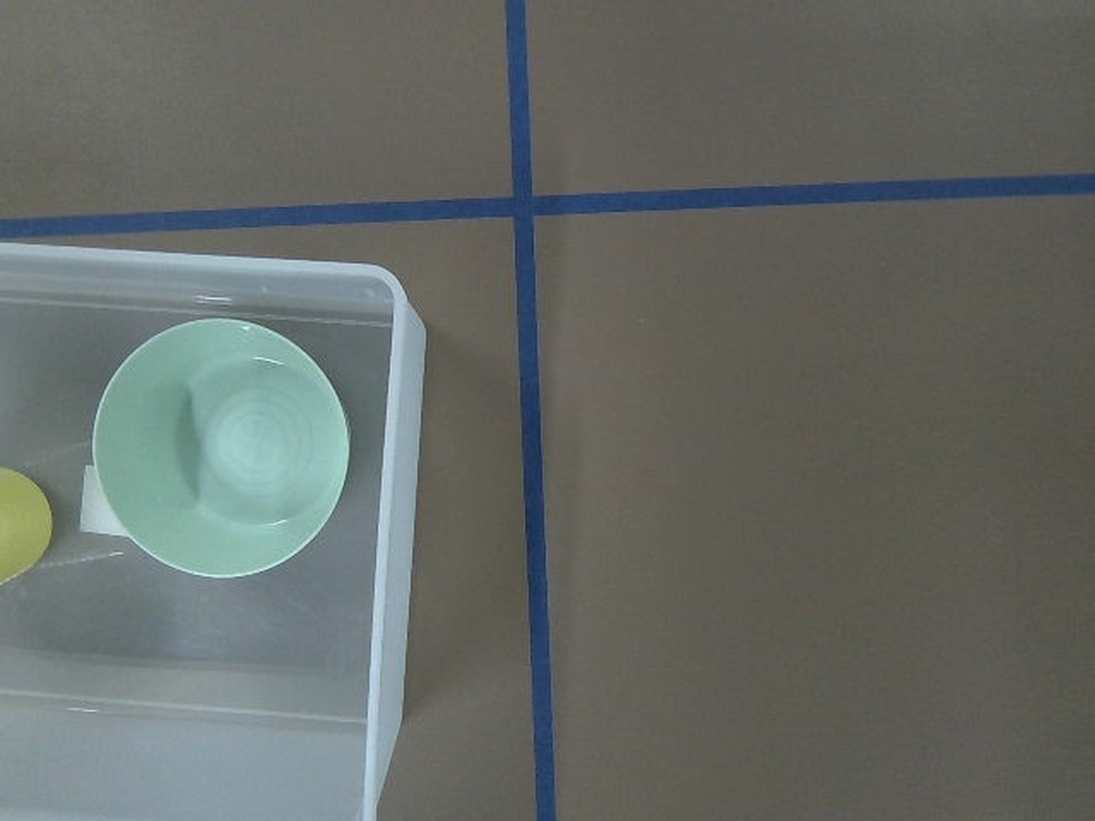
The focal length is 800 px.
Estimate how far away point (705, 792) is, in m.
0.409
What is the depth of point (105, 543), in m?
0.412
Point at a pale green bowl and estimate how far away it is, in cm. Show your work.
Position in the image: (223, 437)
Endpoints: (142, 345), (299, 547)
Apparent size = √((299 - 142)² + (547 - 345)²) = 256 px
Real size ≈ 11.8 cm
Depth = focal length · real size / apparent size = 800 · 11.8 / 256 = 36.9 cm
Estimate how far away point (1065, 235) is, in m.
0.397
